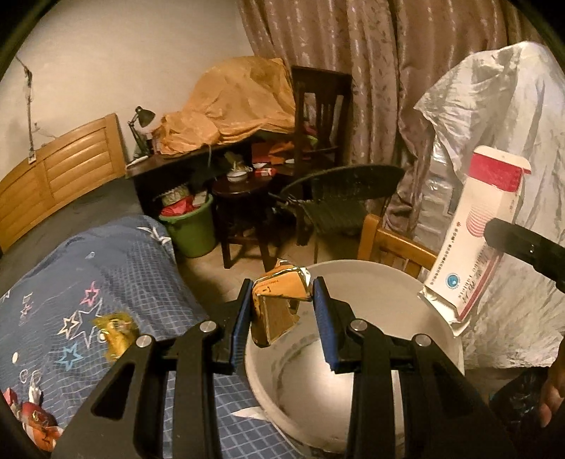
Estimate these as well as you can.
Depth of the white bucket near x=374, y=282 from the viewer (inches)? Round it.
12 in

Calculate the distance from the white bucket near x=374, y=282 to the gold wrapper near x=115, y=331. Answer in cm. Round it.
38 cm

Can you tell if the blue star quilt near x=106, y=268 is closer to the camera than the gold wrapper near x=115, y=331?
no

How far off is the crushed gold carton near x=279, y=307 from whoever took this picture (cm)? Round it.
12 cm

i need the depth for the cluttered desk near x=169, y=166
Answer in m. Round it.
1.10 m

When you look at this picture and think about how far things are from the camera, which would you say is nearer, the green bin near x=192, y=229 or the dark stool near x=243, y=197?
the dark stool

